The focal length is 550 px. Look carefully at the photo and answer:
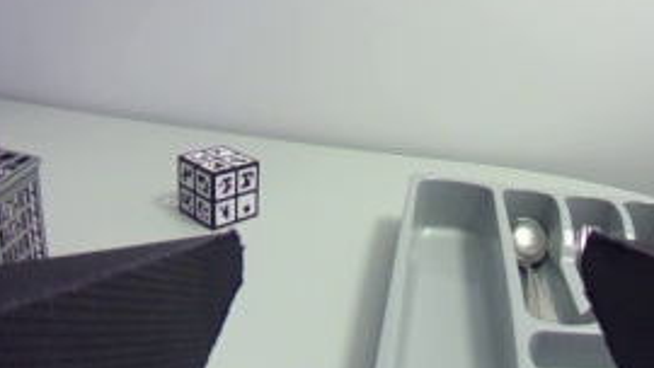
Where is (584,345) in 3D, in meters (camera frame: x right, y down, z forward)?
(0.163, 0.111, 0.323)

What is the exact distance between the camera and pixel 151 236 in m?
0.506

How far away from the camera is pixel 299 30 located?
775mm

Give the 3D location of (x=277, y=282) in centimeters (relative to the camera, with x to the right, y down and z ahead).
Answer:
(-4.3, 8.3, 46.0)

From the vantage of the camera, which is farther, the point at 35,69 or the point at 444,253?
the point at 35,69

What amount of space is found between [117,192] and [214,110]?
0.933 ft

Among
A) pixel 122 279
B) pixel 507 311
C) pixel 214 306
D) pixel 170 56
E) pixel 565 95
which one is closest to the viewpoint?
pixel 122 279

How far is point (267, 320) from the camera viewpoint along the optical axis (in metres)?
0.406

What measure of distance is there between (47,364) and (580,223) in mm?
554

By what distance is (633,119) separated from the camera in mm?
746

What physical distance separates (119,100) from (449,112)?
0.529 meters

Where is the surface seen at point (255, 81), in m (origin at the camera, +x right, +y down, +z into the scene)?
(-0.109, -0.151, 0.813)

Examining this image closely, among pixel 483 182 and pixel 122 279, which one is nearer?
pixel 122 279

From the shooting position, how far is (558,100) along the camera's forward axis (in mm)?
754

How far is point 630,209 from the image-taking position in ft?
1.671

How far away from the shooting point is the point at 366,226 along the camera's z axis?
0.569m

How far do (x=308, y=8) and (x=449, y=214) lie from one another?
380 mm

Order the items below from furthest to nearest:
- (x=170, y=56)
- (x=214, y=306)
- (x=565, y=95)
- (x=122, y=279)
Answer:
(x=170, y=56) → (x=565, y=95) → (x=214, y=306) → (x=122, y=279)

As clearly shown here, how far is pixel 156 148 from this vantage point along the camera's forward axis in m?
0.730

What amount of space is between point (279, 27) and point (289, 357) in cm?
53.7

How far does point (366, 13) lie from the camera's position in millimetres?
752

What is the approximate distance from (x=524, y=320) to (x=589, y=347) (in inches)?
1.92

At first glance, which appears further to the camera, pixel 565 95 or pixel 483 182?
pixel 565 95
